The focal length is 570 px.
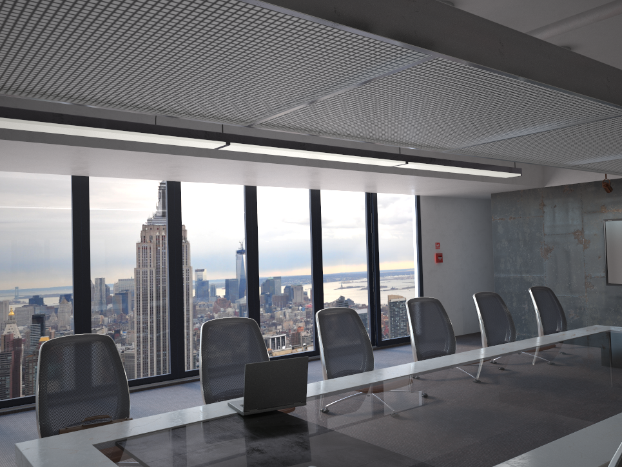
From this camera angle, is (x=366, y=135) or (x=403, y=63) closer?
(x=403, y=63)

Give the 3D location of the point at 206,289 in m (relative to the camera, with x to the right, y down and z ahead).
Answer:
(-1.38, 0.74, 7.59)

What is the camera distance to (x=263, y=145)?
464cm

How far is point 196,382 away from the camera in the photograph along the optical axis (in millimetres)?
7251

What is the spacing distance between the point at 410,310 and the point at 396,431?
237 centimetres

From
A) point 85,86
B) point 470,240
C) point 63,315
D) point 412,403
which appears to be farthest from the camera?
point 470,240

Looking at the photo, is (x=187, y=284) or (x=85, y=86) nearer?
(x=85, y=86)

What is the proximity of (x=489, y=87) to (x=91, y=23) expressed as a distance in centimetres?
168

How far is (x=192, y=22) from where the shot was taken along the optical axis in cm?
178

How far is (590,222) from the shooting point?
8.51 m

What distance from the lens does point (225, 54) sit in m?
2.06

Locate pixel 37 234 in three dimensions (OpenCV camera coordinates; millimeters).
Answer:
(-3039, 11, 6375)

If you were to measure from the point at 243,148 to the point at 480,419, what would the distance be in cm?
278

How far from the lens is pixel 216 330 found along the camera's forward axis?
12.5 ft

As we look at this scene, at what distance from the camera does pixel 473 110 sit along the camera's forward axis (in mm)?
2995

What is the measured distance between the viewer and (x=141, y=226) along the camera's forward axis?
23.3ft

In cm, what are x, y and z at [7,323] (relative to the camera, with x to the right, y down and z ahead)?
(-325, 96, 616)

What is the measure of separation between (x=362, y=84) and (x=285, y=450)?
1.59m

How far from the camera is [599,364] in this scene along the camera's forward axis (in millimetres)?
4029

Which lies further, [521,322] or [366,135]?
[521,322]

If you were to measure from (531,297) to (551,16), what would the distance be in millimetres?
2858

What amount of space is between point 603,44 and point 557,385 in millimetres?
3197

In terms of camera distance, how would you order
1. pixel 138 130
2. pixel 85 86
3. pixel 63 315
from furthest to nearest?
pixel 63 315
pixel 138 130
pixel 85 86
